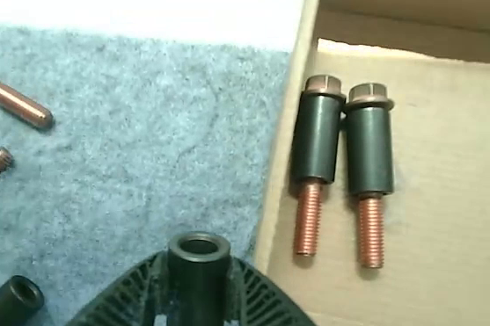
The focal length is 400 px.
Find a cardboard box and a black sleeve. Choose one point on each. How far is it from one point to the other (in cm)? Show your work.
Cardboard box: at (281, 148), depth ≈ 12.6 cm
Black sleeve: at (196, 293), depth ≈ 11.4 cm
Offset in the image plane ≈ 5.0 cm
Depth offset = 12.6 - 11.4 = 1.2 cm
Distance = sqrt(offset in the image plane^2 + depth offset^2) = sqrt(5.0^2 + 1.2^2) = 5.1 cm
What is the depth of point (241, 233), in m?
0.175
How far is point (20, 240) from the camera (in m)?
0.180
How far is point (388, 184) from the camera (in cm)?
15.9
